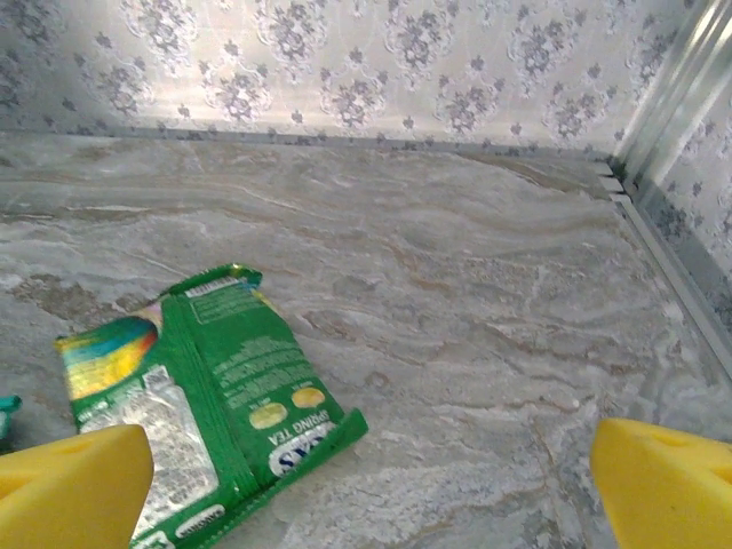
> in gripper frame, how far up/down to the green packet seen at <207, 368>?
down by 75 millimetres
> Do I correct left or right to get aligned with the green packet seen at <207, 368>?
left
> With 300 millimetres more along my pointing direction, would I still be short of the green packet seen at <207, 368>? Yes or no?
no
